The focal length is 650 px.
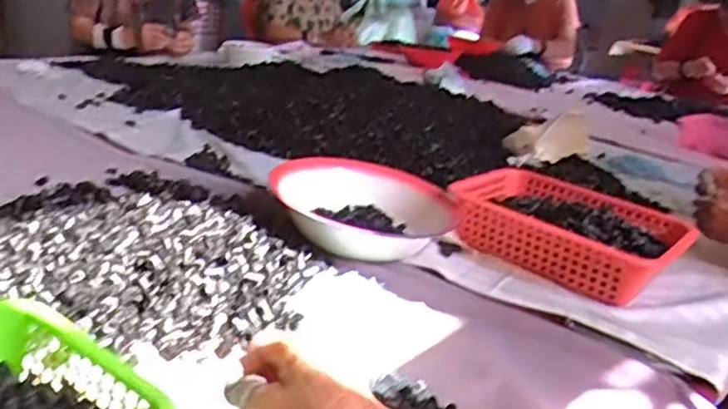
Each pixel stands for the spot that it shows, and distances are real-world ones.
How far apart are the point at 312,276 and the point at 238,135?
2.197 feet

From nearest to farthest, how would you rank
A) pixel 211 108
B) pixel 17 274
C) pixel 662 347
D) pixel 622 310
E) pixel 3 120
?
1. pixel 17 274
2. pixel 662 347
3. pixel 622 310
4. pixel 3 120
5. pixel 211 108

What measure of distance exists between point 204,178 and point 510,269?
505mm

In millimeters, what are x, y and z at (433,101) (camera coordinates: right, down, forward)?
(161, -239, 1509)

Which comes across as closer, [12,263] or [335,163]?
[12,263]

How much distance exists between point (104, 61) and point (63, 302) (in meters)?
1.576

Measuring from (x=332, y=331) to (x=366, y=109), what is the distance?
2.687 ft

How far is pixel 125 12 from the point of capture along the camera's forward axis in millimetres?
2407

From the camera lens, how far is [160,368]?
1.963 ft

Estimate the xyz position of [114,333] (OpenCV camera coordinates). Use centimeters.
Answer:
(-23.7, 12.2, 61.8)

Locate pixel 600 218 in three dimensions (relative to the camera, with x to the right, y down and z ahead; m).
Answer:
(0.372, 0.022, 1.027)

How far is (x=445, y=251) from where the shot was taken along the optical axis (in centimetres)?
93.9

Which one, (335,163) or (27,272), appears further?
(335,163)

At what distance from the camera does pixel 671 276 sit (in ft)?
3.165

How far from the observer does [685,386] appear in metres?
0.673

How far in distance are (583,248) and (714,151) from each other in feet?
6.086

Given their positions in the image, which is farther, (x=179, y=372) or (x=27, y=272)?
(x=27, y=272)

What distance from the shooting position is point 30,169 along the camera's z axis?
1.079 metres

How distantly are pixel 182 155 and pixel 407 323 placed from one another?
0.657m

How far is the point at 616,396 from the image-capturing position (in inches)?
25.88

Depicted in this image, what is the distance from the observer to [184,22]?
2624 millimetres

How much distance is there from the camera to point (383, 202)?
1.006 m

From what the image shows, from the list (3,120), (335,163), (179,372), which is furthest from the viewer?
(3,120)
